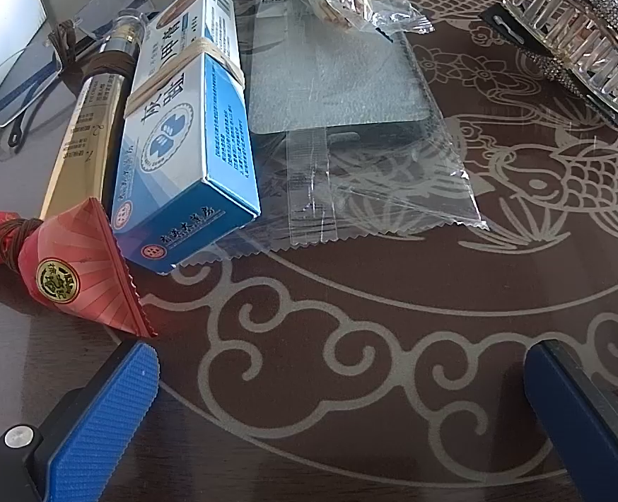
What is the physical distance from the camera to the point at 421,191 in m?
0.145

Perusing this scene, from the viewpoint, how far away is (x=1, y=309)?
129 mm

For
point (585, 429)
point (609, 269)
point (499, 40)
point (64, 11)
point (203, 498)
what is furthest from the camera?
point (64, 11)

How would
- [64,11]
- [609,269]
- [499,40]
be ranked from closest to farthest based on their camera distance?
[609,269]
[499,40]
[64,11]

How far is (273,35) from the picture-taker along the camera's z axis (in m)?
0.185

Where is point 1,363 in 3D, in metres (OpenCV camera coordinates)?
(-0.105, 0.040, 0.118)

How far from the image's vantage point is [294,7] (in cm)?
19.8

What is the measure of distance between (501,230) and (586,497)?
0.091m

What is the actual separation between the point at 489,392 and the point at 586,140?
4.76 inches

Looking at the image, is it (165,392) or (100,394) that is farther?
(165,392)

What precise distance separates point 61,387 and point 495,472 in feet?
0.413

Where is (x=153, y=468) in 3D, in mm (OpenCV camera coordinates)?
(-42, 59, 102)

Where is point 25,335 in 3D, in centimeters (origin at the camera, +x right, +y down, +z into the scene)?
(-9.6, 3.0, 12.3)

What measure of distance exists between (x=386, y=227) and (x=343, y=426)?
0.210ft

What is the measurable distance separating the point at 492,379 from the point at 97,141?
0.517 feet

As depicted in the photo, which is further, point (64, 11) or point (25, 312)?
point (64, 11)

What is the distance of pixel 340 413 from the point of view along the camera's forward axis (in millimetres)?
108

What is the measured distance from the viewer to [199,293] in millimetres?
129

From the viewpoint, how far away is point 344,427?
106 mm

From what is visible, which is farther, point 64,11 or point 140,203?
point 64,11

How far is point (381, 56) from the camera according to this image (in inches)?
6.70

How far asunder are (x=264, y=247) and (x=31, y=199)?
0.106m

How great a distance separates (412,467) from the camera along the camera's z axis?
0.326 ft
